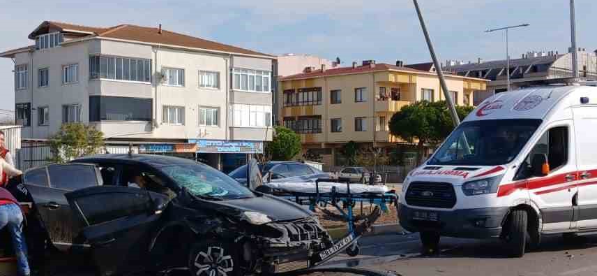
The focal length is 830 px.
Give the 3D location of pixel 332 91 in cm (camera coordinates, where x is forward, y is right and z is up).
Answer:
(7881, 318, 436)

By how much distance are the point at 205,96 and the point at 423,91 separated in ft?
87.3

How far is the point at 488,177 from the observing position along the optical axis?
40.5 feet

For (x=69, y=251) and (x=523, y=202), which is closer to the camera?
(x=69, y=251)

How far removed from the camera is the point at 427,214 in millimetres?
12747

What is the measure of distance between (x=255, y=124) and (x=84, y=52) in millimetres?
14936

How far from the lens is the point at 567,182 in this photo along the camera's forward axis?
43.6ft

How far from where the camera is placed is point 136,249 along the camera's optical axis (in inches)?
379

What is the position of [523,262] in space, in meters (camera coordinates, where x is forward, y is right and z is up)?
(12.27, 3.27, -1.81)

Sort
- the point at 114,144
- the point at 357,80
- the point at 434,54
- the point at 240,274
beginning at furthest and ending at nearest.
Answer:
the point at 357,80
the point at 114,144
the point at 434,54
the point at 240,274

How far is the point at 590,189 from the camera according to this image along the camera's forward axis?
538 inches

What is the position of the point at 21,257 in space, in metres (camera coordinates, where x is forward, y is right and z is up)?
(9.97, -3.37, -1.45)

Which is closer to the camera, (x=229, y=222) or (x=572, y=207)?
(x=229, y=222)

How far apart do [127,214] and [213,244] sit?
4.07ft

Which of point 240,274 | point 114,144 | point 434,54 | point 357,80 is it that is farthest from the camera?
point 357,80

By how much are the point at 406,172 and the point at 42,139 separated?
2670 cm

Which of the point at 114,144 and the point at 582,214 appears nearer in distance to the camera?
the point at 582,214

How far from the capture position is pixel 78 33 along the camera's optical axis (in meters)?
56.7

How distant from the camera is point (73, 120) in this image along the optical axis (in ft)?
178

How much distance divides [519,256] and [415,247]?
1.98m

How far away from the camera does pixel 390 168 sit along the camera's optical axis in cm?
6398

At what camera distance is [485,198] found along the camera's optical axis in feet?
40.2

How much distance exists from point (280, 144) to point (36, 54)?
2014cm
